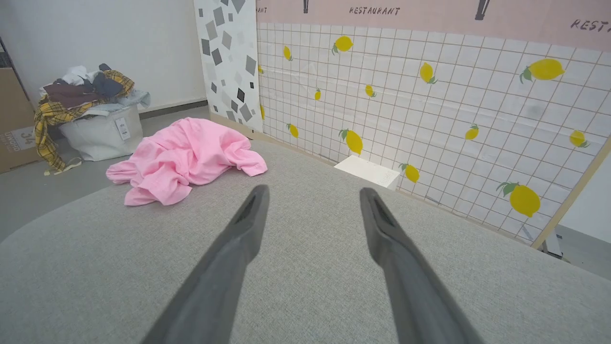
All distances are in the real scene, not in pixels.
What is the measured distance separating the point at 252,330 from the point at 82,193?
117.2 centimetres

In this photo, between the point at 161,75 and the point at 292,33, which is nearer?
the point at 292,33

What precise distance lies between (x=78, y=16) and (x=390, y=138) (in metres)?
1.83

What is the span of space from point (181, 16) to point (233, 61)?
811 millimetres

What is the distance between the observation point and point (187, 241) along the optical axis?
0.30m

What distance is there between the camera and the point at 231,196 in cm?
37.9

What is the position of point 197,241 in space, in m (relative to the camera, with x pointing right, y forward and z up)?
(-0.138, 0.298, -0.090)

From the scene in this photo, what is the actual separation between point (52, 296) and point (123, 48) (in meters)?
1.81

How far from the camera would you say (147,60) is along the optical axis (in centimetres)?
160.7

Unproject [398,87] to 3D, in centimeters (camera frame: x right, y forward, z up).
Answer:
(31.3, 79.8, 28.2)

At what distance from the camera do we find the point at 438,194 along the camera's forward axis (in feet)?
2.77

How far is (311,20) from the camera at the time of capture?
902 mm

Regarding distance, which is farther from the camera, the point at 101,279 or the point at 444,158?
the point at 444,158

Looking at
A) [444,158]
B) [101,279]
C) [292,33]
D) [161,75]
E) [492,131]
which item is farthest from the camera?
[161,75]

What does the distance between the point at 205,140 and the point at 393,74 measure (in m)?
0.67

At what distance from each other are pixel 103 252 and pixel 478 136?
2.958ft

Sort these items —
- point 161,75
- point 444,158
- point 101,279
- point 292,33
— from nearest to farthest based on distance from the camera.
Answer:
point 101,279, point 444,158, point 292,33, point 161,75

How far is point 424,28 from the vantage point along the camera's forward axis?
27.12 inches

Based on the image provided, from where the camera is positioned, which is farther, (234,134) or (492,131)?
(492,131)

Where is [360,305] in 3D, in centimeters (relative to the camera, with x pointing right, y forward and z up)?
(5.4, 23.3, -13.4)

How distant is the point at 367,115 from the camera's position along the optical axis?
0.91 m

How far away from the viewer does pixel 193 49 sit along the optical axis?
1791 millimetres

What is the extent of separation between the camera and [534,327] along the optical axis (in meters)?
0.22
